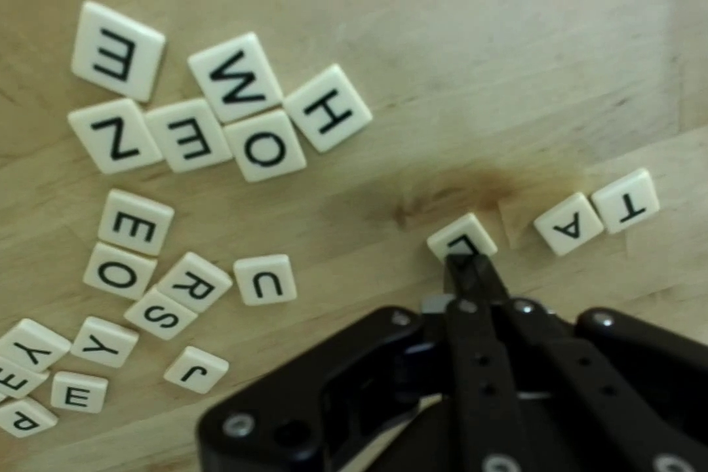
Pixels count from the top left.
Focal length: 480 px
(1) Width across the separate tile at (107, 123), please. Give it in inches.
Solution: about 0.7 inches
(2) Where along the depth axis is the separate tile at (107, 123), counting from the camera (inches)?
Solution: about 5.1 inches
